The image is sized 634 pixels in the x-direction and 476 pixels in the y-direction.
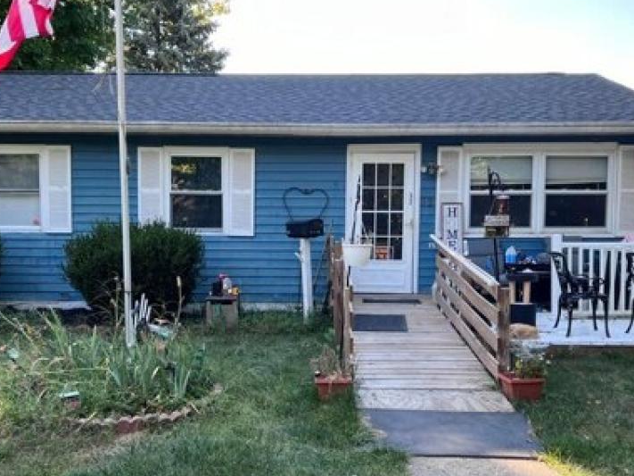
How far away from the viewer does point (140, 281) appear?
837cm

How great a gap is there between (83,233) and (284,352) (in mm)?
3930

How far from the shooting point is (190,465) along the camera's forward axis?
3.75 meters

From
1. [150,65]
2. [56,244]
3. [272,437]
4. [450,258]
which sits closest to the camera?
[272,437]

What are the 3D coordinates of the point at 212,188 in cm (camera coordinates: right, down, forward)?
(-145, -67, 955)

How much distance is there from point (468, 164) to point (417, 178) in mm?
700

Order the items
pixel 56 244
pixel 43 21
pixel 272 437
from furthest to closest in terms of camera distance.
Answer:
pixel 56 244 → pixel 43 21 → pixel 272 437

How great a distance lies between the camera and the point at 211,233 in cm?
950

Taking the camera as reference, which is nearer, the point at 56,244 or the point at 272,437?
the point at 272,437

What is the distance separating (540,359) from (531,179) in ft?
15.5

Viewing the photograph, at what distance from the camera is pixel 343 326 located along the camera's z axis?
226 inches

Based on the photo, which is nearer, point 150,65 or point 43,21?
point 43,21

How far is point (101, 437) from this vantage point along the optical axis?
426 cm

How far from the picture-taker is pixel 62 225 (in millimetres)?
9371

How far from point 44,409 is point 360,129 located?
18.8ft

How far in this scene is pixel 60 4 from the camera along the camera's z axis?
15015 millimetres

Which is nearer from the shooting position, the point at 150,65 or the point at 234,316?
the point at 234,316

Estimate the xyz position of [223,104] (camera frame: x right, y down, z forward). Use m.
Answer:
(-1.36, -1.92, 10.08)

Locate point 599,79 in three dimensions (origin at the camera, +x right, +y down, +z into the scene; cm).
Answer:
(463, -259, 1166)

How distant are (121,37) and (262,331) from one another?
4148 mm

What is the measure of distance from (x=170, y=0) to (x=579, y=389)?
22.6 metres

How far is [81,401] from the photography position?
4494mm

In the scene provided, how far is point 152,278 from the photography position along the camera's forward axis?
8.42m
